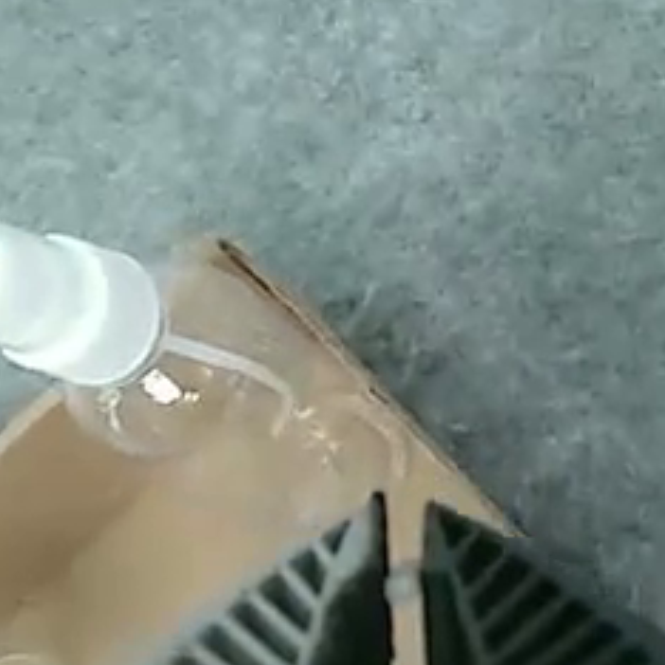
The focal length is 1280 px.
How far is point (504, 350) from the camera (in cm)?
29.1
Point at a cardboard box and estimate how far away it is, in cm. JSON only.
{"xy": [69, 547], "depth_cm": 31.2}
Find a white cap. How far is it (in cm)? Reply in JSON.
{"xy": [69, 305], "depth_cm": 21.7}
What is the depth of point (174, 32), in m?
0.33
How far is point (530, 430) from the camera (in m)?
0.29
